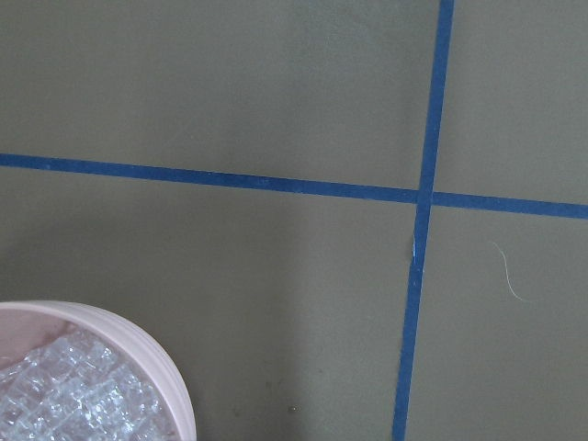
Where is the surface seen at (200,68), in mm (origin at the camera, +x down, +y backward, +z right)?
(-114, -321, -71)

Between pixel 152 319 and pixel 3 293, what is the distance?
123 mm

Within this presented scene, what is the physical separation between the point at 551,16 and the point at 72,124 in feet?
1.202

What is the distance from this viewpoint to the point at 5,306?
0.239 meters

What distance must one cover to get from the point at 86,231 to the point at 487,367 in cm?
32.5

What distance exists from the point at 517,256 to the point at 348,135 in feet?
0.506

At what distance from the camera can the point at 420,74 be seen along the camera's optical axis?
0.312 meters

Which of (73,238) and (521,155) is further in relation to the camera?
(73,238)

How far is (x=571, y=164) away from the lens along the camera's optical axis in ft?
1.014

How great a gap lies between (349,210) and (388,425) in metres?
0.168

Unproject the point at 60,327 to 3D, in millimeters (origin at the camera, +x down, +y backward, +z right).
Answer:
(81, -317, -176)

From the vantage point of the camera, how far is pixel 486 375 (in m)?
0.320

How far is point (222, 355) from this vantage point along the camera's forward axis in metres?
0.331

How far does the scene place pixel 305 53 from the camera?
31.6 centimetres

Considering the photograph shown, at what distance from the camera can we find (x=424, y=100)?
31.3 centimetres

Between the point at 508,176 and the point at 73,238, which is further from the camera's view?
the point at 73,238

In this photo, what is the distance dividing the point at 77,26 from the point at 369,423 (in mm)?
379

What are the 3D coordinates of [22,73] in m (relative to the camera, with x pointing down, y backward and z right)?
(-0.113, -0.330, -0.213)

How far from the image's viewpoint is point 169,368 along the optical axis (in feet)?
0.883

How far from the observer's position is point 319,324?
1.069 feet
